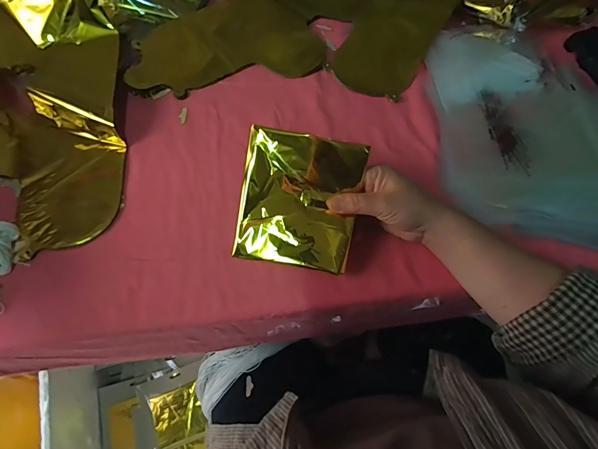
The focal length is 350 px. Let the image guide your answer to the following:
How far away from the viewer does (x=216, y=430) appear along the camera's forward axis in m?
0.469

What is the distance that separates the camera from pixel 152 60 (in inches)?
19.48

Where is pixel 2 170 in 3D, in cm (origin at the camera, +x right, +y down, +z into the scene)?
(-33.9, -6.2, 40.9)

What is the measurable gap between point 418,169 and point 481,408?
27.8 centimetres

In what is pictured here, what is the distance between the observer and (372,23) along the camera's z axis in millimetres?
539

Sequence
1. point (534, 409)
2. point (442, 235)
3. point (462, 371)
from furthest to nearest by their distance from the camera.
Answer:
point (442, 235)
point (462, 371)
point (534, 409)

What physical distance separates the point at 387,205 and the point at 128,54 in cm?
41.4

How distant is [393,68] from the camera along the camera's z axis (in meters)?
0.511

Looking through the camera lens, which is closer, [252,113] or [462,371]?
[462,371]

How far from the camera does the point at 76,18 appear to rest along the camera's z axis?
46.4cm

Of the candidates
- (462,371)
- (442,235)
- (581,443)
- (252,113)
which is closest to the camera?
(581,443)

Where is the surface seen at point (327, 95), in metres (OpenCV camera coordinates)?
(0.040, -0.181, 0.497)

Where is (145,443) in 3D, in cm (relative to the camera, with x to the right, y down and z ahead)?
(-36.7, 52.2, 85.0)

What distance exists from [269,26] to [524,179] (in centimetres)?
42.3

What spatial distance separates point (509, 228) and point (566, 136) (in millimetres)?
162

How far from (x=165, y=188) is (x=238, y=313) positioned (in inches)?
7.02

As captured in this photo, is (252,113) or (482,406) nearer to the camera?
(482,406)

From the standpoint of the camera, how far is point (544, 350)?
30.6 centimetres

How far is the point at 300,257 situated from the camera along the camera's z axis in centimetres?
35.4

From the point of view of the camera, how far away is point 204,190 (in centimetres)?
42.1

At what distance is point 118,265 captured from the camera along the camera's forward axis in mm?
373

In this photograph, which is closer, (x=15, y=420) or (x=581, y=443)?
(x=581, y=443)

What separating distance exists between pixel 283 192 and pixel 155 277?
6.22 inches
